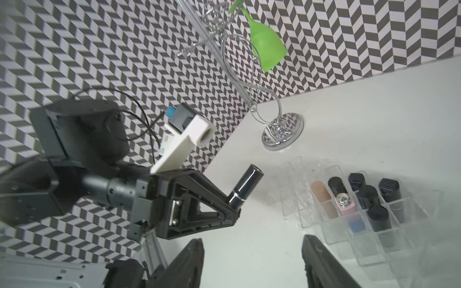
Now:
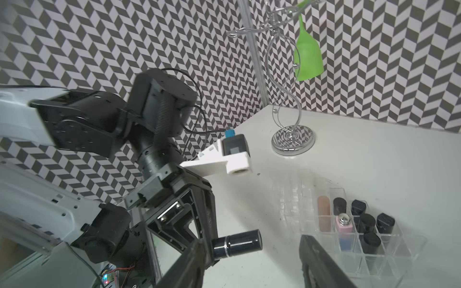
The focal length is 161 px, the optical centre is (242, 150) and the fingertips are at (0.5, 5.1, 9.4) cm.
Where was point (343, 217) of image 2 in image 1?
[342, 197]
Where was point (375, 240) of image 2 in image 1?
[382, 212]
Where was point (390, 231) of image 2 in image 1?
[399, 195]
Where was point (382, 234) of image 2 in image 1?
[390, 203]
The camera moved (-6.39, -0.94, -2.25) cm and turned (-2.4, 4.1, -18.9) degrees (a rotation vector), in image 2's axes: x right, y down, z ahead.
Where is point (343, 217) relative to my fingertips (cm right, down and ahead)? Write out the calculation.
In image 1: (342, 197)
Lens distortion: small
With the camera's turn undone = (342, 197) rotated by (2.4, -4.1, 18.9) degrees = (307, 215)
Shift in x = 307 − 343 = -36 px
Pixels from centre = 307 − 242 = 65 px
Depth = (focal length × move right − pixels from centre × move ahead) ÷ shift = (161 × (-6.39) − 65 × (-2.25)) ÷ (-36) = (-1028.79 − (-146.25)) ÷ (-36) = -882.54 ÷ (-36) = 24.5 cm
Right of the camera ≈ 15.2 cm
Down from the camera ≈ 9.4 cm
Offset = (right, down, depth) − fingertips = (15.2, 9.4, 24.5) − (0.5, 5.1, 9.4) = (14.7, 4.3, 15.1) cm
Between the fingers? no
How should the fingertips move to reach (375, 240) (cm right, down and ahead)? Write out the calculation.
In image 1: (382, 212)
Lens distortion: small
With the camera's turn undone = (382, 212) rotated by (2.4, -4.1, 18.9) degrees = (337, 239)
Shift in x = 337 − 375 = -38 px
Pixels from centre = 337 − 242 = 95 px
Depth = (focal length × move right − pixels from centre × move ahead) ÷ shift = (161 × (-6.39) − 95 × (-2.25)) ÷ (-38) = (-1028.79 − (-213.75)) ÷ (-38) = -815.04 ÷ (-38) = 21.4 cm
Right of the camera ≈ 17.6 cm
Down from the camera ≈ 11.0 cm
Offset = (right, down, depth) − fingertips = (17.6, 11.0, 21.4) − (0.5, 5.1, 9.4) = (17.1, 5.9, 12.0) cm
Between the fingers? no
